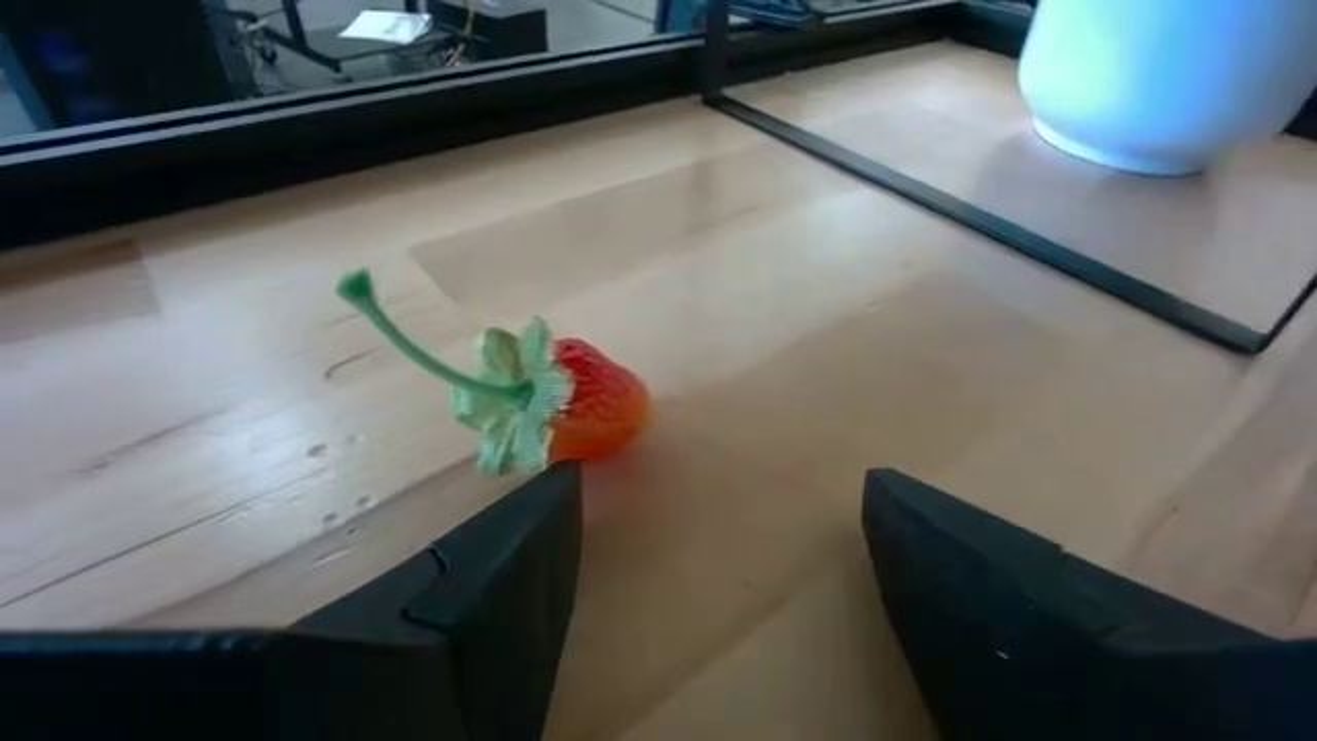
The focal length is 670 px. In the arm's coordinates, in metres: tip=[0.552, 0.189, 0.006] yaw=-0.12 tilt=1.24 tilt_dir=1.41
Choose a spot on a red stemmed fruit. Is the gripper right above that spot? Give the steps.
Red stemmed fruit: at (591, 404)
Where the gripper would land: (716, 536)
Offset right in the picture ≈ -0.023 m
Offset up in the picture ≈ 0.017 m
Picture right, in the arm's axes = (cos(yaw), sin(yaw)) = (cos(-0.12), sin(-0.12)) = (0.993, -0.120)
Picture up, in the arm's axes = (-sin(yaw), cos(yaw)) = (0.120, 0.993)
Move = offset right × picture right + offset up × picture up = -0.023 × (0.993, -0.120) + 0.017 × (0.120, 0.993) = (-0.021, 0.020) m
Target = tip + move = (0.552, 0.189) + (-0.021, 0.020) = (0.531, 0.209) m
Distance to move = √((-0.021)² + 0.020²) = 0.029 m
Lined up (within 0.02 m)? 0.029 ≥ 0.02, so no
